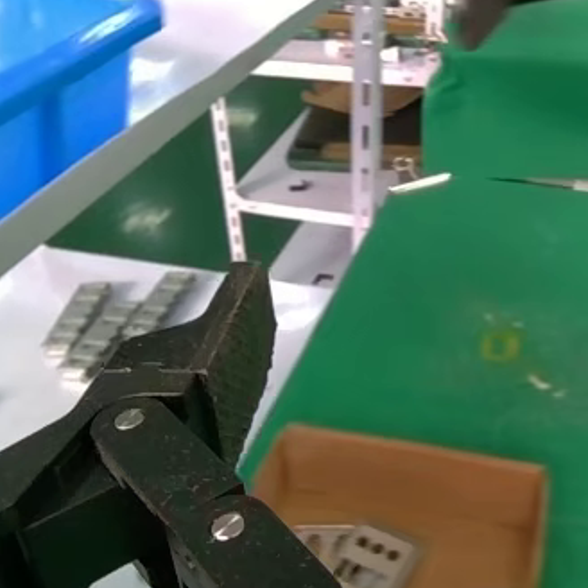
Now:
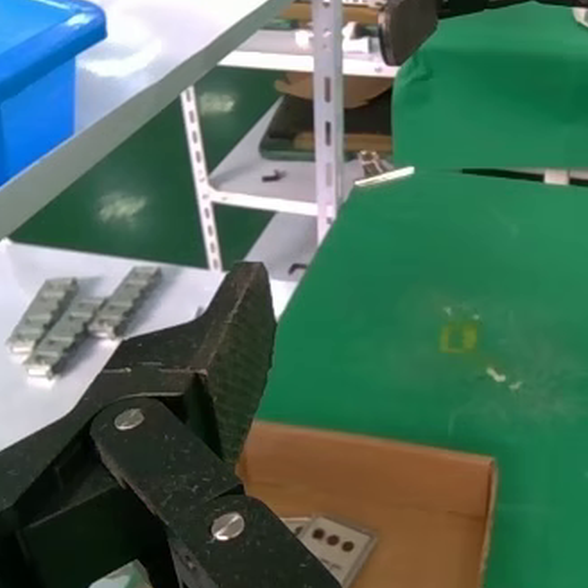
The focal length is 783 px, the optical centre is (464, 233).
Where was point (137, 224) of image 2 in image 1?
[162, 234]
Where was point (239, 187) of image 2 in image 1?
[267, 196]
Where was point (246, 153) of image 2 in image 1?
[273, 163]
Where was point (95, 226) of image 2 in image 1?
[123, 235]
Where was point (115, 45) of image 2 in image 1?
[166, 41]
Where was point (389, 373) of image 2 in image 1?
[430, 380]
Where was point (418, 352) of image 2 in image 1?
[459, 359]
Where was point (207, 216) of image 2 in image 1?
[234, 225]
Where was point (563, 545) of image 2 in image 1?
out of view
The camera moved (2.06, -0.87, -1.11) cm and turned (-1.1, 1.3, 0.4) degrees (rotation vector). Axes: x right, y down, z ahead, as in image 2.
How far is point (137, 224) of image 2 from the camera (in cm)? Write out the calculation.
Same point in image 1: (162, 234)
Lens distortion: small
With the camera's turn undone = (162, 234) rotated by (1.1, -1.3, -0.4) degrees = (141, 221)
Parallax in x = 141 − 137 = 4 px, too small to triangulate
Depth by eye ≈ 223.5 cm
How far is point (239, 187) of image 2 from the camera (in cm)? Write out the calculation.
Same point in image 1: (267, 196)
Lens distortion: small
With the camera's turn undone = (267, 196) rotated by (1.1, -1.3, -0.4) degrees = (247, 182)
Parallax in x = 247 − 239 = 8 px, too small to triangulate
Depth by eye ≈ 179.2 cm
